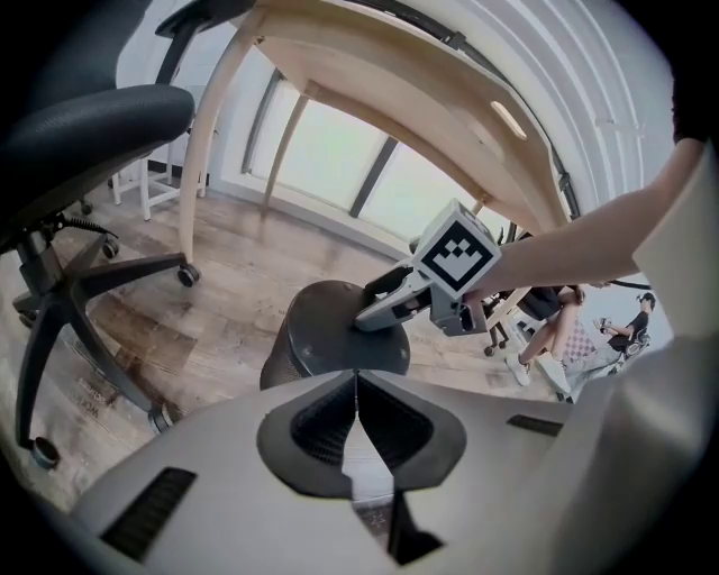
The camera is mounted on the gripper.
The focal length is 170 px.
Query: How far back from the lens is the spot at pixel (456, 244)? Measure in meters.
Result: 0.141
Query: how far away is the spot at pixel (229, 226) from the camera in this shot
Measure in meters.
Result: 0.662
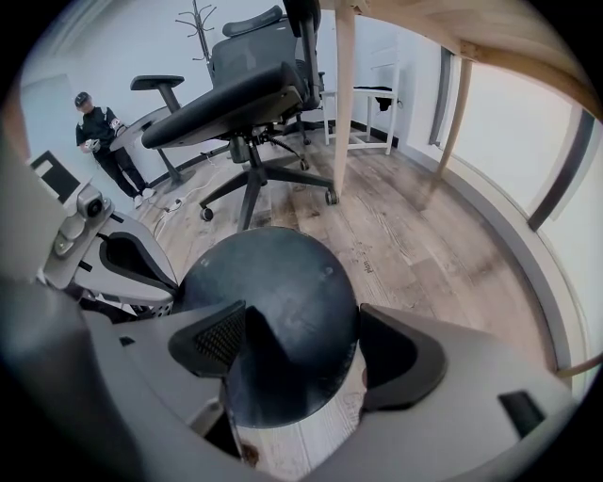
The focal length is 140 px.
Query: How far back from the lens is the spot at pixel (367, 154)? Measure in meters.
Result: 0.886
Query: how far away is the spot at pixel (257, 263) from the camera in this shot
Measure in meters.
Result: 0.116
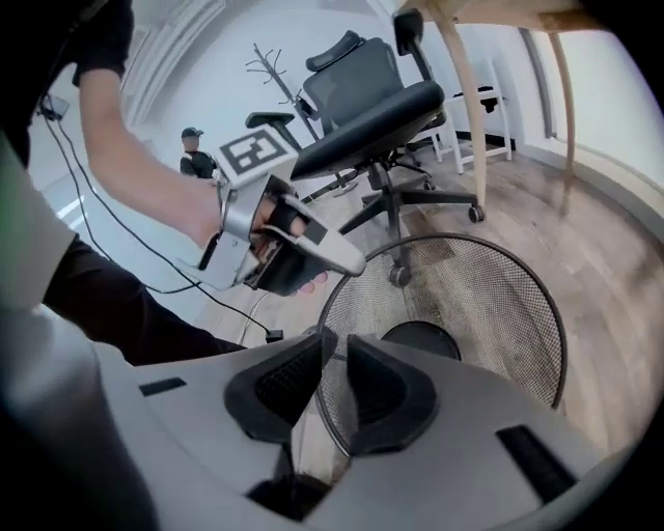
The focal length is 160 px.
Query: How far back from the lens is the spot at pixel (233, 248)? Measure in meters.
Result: 0.123
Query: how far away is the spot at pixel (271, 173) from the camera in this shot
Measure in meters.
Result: 0.117
